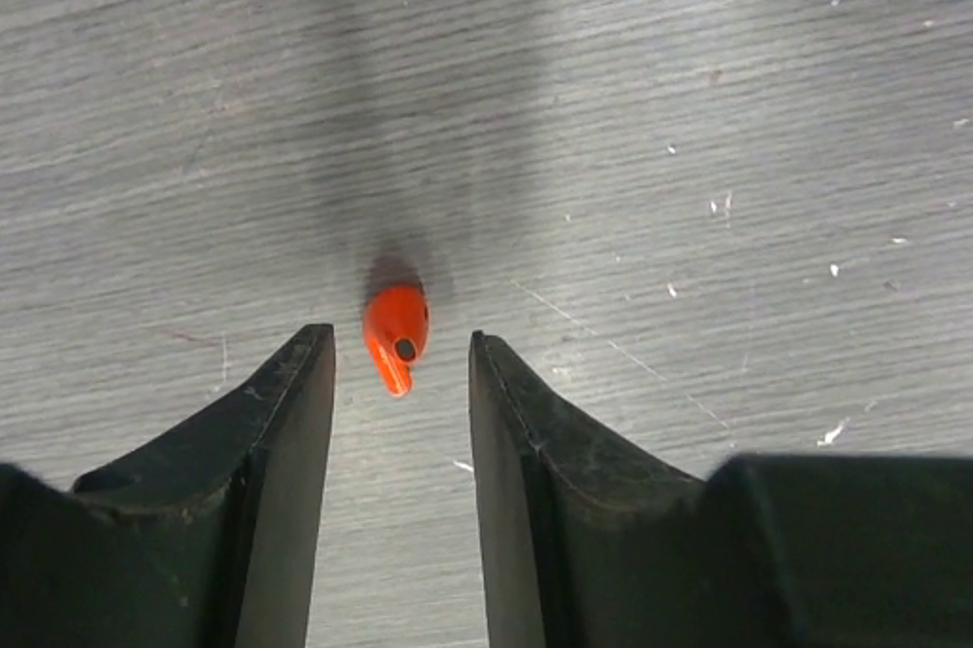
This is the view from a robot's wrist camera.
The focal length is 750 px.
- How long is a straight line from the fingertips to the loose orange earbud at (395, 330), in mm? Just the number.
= 3
